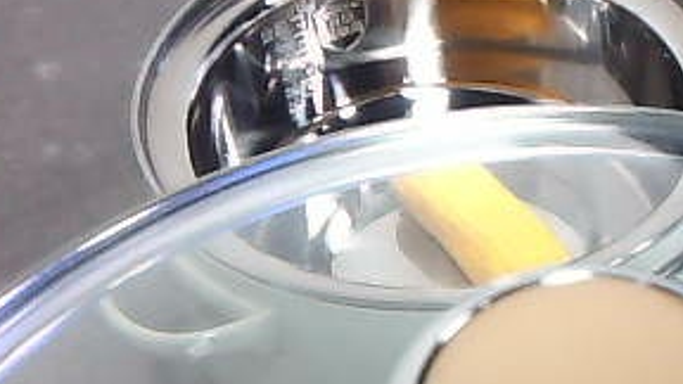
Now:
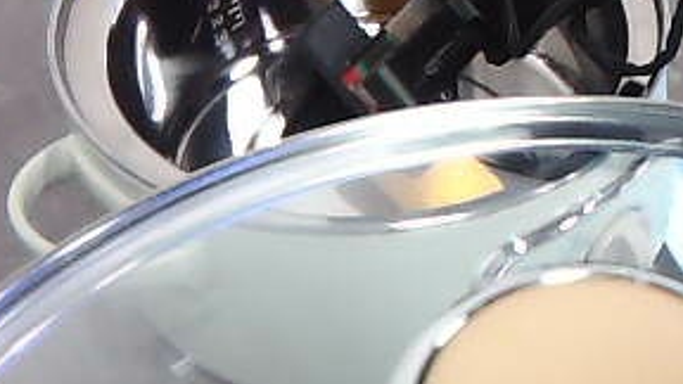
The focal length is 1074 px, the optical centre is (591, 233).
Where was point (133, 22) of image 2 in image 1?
[212, 94]
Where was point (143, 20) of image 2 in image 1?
[221, 92]
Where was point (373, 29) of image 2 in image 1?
[444, 96]
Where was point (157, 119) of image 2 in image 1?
hidden
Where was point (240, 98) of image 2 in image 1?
hidden
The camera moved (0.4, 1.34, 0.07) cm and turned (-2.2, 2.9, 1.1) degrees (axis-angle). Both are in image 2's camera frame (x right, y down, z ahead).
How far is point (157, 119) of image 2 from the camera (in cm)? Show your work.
Same point in image 1: hidden, so can't triangulate
Estimated depth ≈ 45.6 cm
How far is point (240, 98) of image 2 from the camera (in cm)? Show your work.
Same point in image 1: hidden, so can't triangulate
Estimated depth ≈ 50.6 cm
